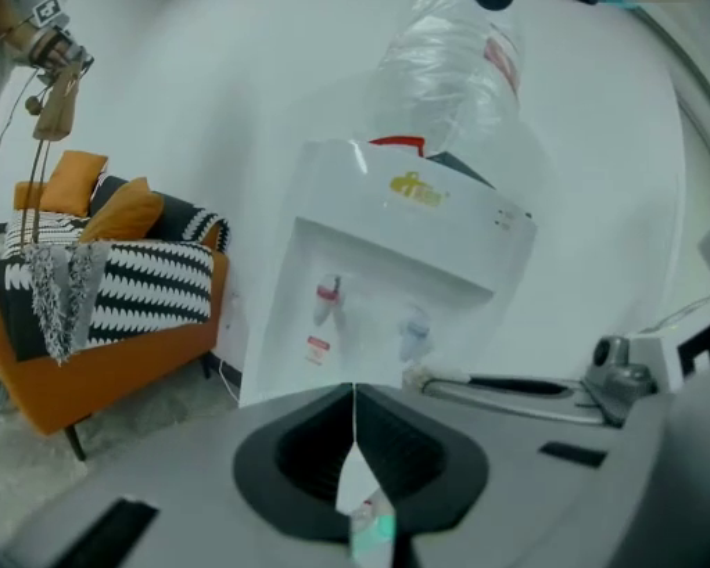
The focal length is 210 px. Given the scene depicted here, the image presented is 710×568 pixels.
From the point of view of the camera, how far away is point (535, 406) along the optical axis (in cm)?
7.3

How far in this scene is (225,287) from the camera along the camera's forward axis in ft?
2.19

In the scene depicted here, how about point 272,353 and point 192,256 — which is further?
point 192,256

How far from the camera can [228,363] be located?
727mm

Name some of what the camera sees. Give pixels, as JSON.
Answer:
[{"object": "thin white packet", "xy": [368, 517]}]

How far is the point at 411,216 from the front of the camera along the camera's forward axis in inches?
8.19

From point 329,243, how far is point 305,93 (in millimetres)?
612

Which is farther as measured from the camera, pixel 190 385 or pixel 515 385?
pixel 190 385

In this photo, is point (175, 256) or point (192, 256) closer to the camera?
point (175, 256)

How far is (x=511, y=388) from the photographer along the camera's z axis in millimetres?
124

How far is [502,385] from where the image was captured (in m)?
0.13

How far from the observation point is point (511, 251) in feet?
0.64

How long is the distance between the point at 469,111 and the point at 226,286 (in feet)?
2.60

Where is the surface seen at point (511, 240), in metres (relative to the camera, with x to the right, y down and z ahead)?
(0.168, -0.047, 0.193)

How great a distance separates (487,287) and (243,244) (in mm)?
670

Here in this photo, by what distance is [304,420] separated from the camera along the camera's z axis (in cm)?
6.4

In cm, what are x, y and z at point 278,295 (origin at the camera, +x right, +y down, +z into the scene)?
(-10.2, 1.6, 26.7)

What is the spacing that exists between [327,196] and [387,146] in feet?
0.43
